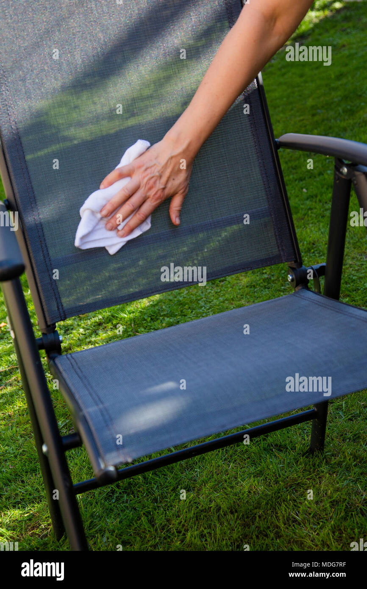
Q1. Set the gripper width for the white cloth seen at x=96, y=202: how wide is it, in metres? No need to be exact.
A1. I'd put it at 0.12 metres.

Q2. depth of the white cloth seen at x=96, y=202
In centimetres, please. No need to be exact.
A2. About 142 centimetres from the camera.

